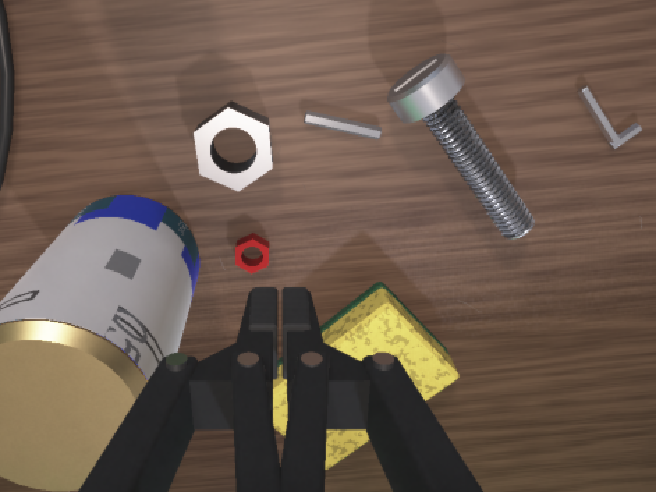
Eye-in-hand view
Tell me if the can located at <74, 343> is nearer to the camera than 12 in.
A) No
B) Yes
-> B
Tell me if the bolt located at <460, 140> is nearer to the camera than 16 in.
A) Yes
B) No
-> A
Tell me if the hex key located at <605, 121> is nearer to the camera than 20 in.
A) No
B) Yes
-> B
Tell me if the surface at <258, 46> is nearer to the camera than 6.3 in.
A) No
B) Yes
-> A
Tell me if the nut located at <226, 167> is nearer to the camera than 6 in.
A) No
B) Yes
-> A
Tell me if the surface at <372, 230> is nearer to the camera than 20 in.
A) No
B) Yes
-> B
